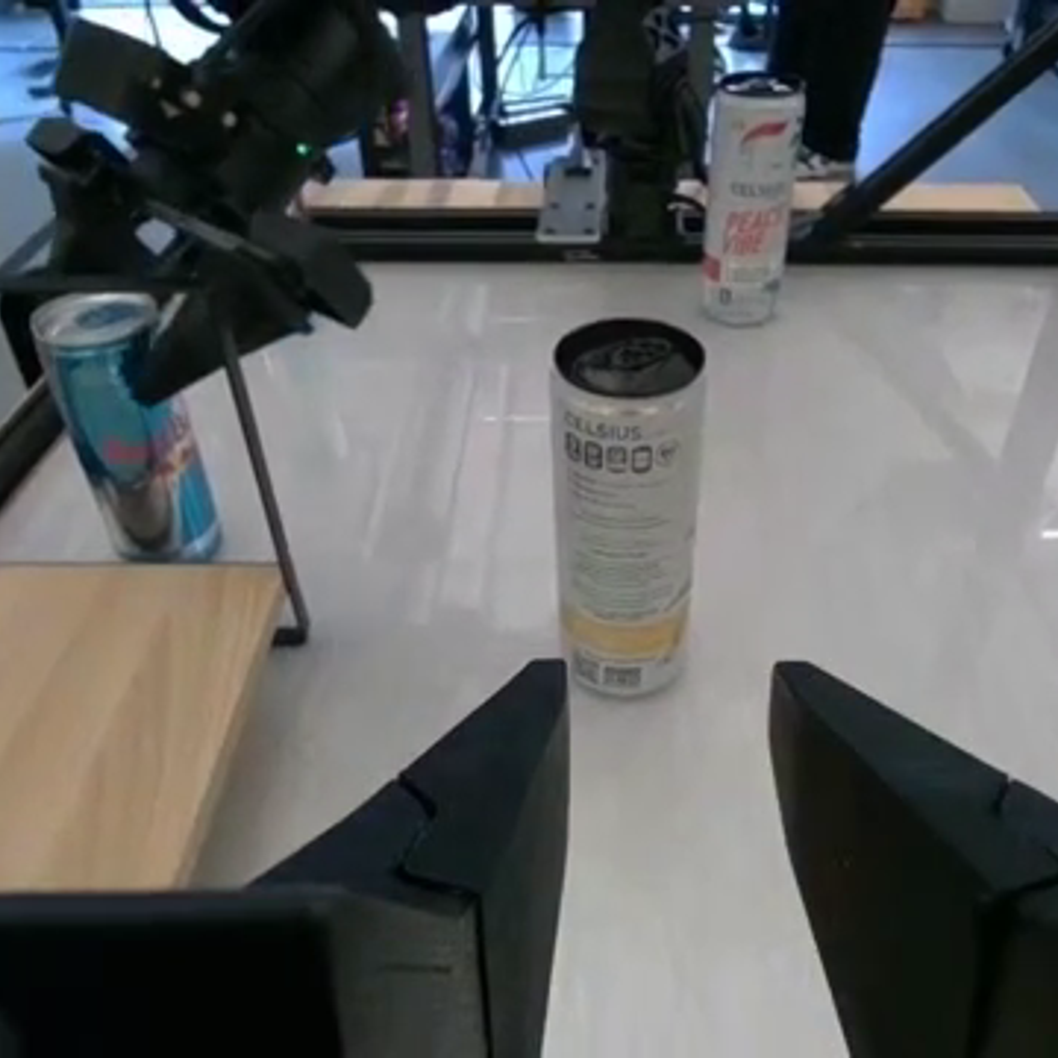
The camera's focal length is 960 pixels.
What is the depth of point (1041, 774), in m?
0.39
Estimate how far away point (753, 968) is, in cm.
33.2
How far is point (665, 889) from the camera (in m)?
0.35
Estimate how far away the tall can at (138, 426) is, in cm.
42.3
